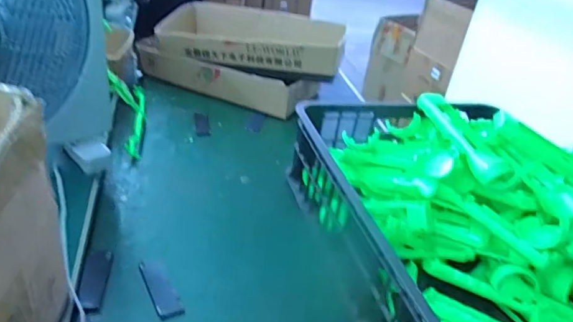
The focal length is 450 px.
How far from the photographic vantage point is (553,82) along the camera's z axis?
152.3 cm

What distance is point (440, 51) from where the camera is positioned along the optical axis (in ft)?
7.70

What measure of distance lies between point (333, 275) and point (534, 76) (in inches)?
52.67

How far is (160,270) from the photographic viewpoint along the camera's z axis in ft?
1.96

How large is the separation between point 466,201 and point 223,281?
13.26 inches

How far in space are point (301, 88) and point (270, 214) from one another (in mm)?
443

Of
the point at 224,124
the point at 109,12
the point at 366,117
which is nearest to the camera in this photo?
the point at 366,117

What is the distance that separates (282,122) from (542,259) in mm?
608

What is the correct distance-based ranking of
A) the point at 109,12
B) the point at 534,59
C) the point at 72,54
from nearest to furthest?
1. the point at 72,54
2. the point at 109,12
3. the point at 534,59

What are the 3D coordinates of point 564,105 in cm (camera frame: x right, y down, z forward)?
(91.4, -18.3, 150.0)

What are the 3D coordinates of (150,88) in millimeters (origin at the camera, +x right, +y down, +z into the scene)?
(-340, -181, 1114)

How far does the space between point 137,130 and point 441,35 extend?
6.242 feet

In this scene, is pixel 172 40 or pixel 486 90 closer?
pixel 172 40

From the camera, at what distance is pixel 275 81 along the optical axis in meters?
0.99

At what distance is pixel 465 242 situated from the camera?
587mm

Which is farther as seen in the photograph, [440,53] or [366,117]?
[440,53]

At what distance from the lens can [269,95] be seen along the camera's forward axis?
1.01 m

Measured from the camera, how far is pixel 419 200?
1.871ft

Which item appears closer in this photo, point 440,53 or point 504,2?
point 504,2

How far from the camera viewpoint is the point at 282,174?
818mm

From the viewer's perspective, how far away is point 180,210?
72.8 cm

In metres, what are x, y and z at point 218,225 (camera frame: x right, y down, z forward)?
(-0.106, 0.100, 0.701)

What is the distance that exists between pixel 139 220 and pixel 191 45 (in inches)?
20.68
